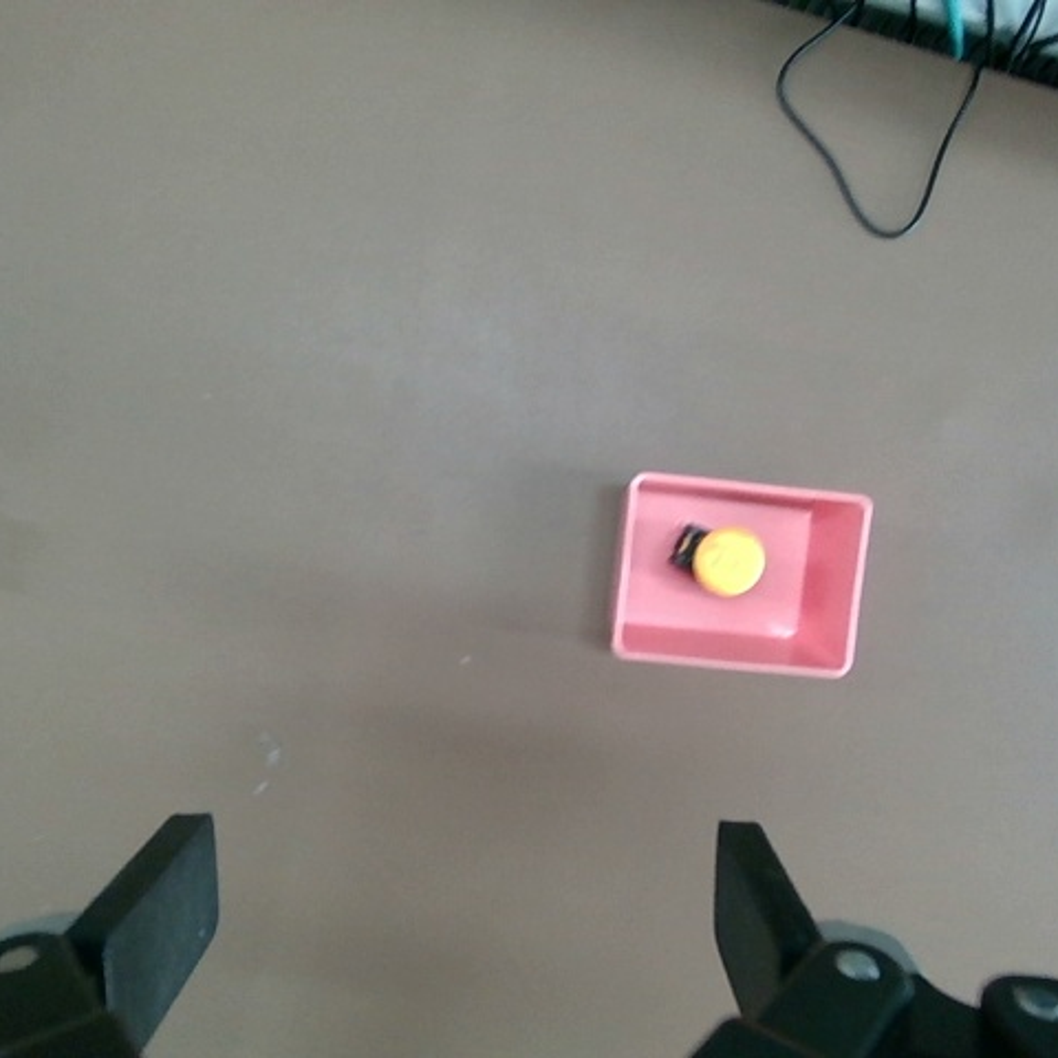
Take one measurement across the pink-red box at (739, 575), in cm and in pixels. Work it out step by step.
Actual size ≈ 15.1 cm
Opposite edges: (620, 563), (861, 589)
Apparent size = √((861 − 620)² + (589 − 563)²) = 242 px
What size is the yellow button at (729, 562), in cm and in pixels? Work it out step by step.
Actual size ≈ 4.1 cm
Opposite edges: (693, 562), (763, 562)
Apparent size = 763 − 693 = 70 px
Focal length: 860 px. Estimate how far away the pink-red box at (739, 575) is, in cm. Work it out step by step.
Depth = focal length × actual size ÷ apparent size = 860 × 15.1 ÷ 242 = 53.7 cm
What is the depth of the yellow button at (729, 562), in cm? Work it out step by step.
Depth = focal length × actual size ÷ apparent size = 860 × 4.1 ÷ 70 = 50.4 cm
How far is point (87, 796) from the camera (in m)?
0.561
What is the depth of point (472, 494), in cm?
56.2
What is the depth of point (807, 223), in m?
0.563
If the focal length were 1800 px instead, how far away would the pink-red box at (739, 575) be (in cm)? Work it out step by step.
Depth = focal length × actual size ÷ apparent size = 1800 × 15.1 ÷ 242 = 112.3 cm
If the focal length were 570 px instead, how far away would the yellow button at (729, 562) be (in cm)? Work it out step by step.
Depth = focal length × actual size ÷ apparent size = 570 × 4.1 ÷ 70 = 33.4 cm
